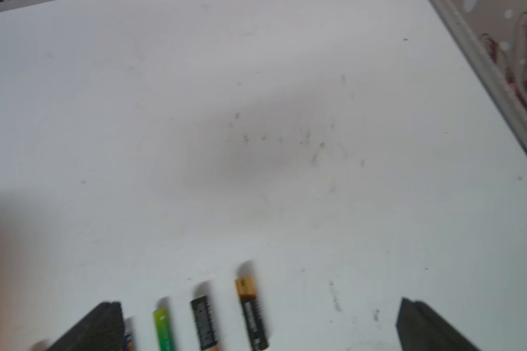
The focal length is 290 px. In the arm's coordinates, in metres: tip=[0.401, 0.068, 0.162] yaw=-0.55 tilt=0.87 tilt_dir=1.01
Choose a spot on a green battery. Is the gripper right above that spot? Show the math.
Green battery: pixel (166, 339)
Spot straight below the gripper: (254, 299)
Error right in the picture ≈ -0.065 m
Error up in the picture ≈ -0.026 m
Picture right, in the arm's axes = (cos(yaw), sin(yaw)) = (cos(-0.55), sin(-0.55)) = (0.853, -0.523)
Picture up, in the arm's axes = (-sin(yaw), cos(yaw)) = (0.523, 0.853)
Move = error right · picture right + error up · picture up = -0.065 · (0.853, -0.523) + (-0.026) · (0.523, 0.853) = (-0.069, 0.012) m
Target = tip + move = (0.401, 0.068) + (-0.069, 0.012) = (0.332, 0.080) m
Distance to move = √((-0.069)² + 0.012²) = 0.070 m
Lined up (within 0.02 m)? 0.070 ≥ 0.02, so no
